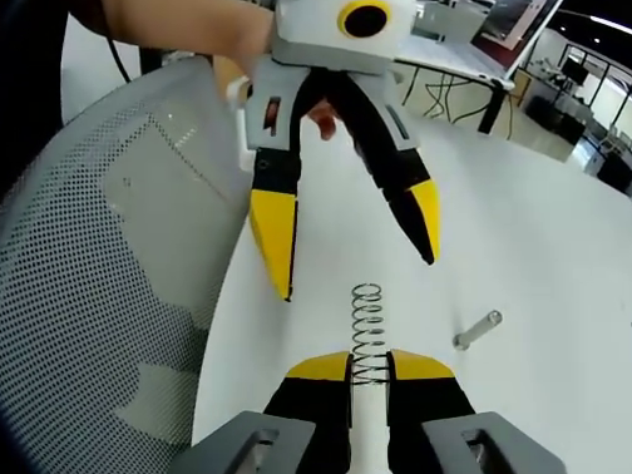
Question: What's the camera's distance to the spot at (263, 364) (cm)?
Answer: about 18.1 cm

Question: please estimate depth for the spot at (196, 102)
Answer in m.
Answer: about 0.230 m

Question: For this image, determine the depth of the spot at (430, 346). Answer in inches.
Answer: about 7.5 in

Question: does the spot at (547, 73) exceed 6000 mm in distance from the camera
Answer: no

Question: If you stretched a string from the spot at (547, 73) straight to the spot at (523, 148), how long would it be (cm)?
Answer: about 513.0 cm

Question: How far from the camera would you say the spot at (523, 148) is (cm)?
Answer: about 47.5 cm

